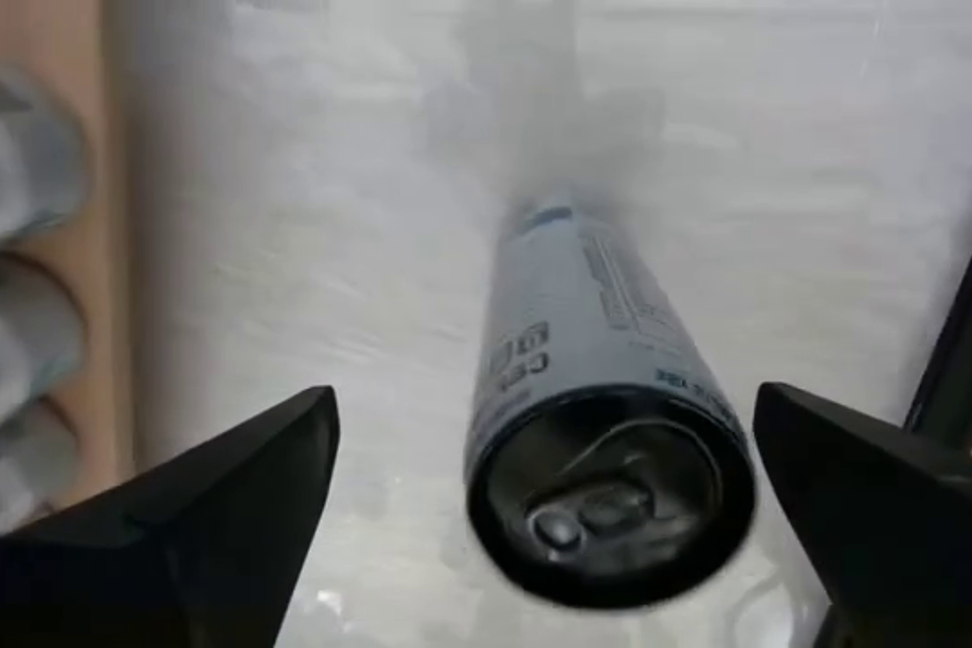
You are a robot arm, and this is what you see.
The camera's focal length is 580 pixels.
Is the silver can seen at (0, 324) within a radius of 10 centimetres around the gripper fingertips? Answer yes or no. no
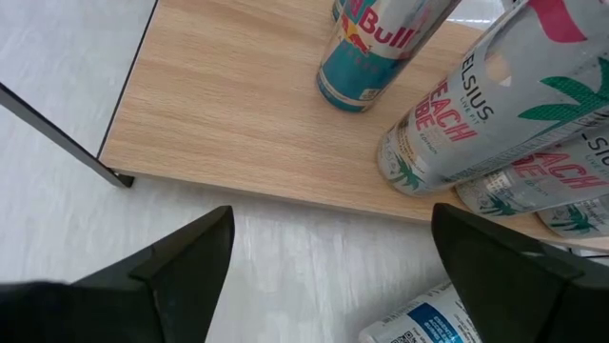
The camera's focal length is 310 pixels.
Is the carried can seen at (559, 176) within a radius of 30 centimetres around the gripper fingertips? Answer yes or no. yes
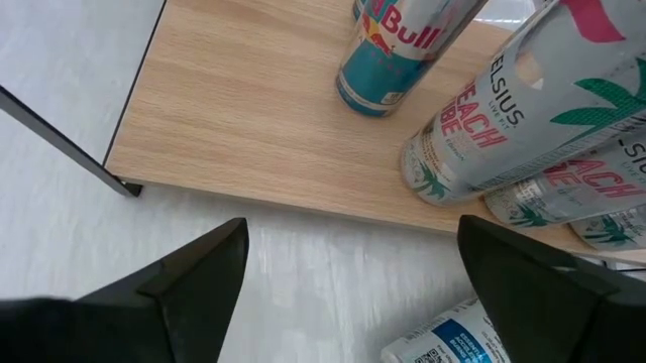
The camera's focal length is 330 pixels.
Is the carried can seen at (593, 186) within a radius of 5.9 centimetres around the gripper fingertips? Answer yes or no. no
